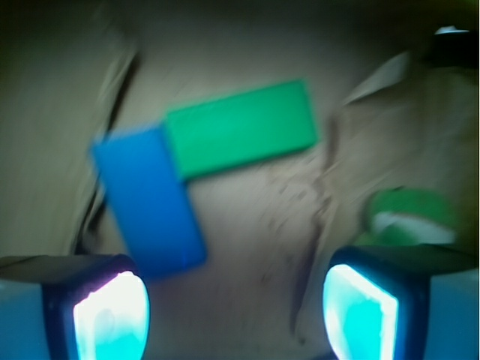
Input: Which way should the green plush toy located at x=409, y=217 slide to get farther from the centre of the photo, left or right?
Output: right
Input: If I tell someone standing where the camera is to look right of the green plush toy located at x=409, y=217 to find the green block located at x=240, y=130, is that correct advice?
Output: no
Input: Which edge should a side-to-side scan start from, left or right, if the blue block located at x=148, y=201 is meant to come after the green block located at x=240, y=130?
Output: right
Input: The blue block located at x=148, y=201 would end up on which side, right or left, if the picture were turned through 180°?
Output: right
